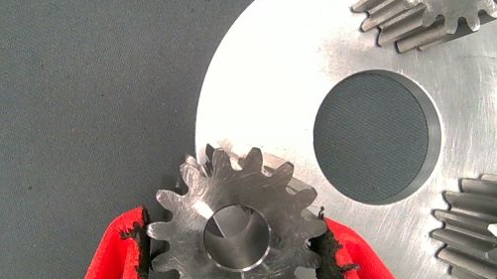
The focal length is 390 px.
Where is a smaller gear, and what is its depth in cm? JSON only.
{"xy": [236, 238], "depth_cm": 9.3}
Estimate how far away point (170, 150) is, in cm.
14.7
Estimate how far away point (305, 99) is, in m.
0.145
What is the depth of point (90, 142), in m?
0.145
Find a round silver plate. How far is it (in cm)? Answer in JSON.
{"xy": [269, 89], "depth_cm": 14.4}
